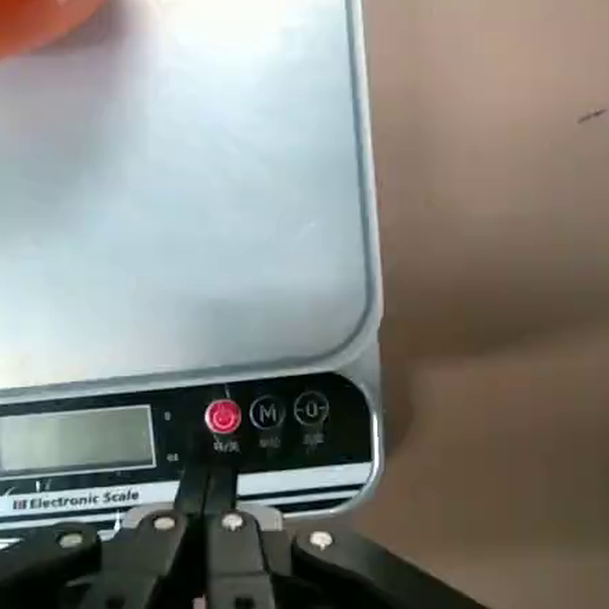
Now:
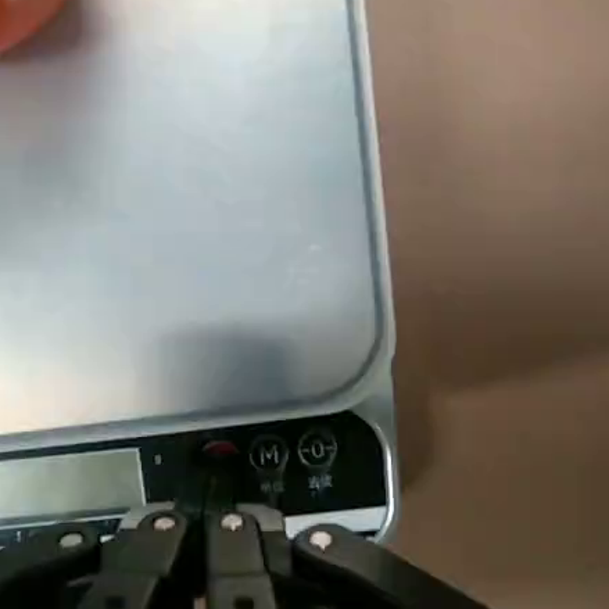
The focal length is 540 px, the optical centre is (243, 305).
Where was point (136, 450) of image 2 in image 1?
[147, 406]
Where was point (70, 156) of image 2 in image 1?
[97, 137]
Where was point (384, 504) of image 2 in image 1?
[370, 460]
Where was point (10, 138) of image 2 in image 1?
[44, 120]
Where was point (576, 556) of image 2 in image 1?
[542, 517]
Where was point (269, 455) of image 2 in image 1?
[268, 413]
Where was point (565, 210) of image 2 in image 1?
[537, 201]
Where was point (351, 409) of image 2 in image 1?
[342, 371]
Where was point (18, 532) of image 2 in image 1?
[37, 481]
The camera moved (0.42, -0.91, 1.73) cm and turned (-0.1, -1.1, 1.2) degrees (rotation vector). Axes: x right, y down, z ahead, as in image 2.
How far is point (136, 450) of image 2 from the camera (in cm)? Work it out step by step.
Same point in image 1: (147, 406)
Lens distortion: small
Corrected for the turn = (147, 406) rotated by (0.1, 1.1, -1.2) degrees = (160, 407)
Parallax in y = 407 - 450 = -43 px
Pixels from centre = 407 - 305 = 102 px
Depth = (focal length * move down - pixels from centre * move ahead) / parallax = (540 * (-0.91) - 102 * 1.73) / (-43) = (-491.4 - 176.46) / (-43) = -667.86 / (-43) = 15.5 cm
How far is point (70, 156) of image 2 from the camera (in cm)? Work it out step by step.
Same point in image 1: (97, 137)
Lens distortion: small
Corrected for the turn = (97, 137) rotated by (0.1, 1.1, -1.2) degrees = (105, 140)
Parallax in x = 105 - 70 = 35 px
Pixels from centre = 105 - 243 = -138 px
Depth = (focal length * move right - pixels from centre * move ahead) / parallax = (540 * 0.42 - (-138) * 1.73) / 35 = (226.8 - (-238.74)) / 35 = 465.54 / 35 = 13.3 cm
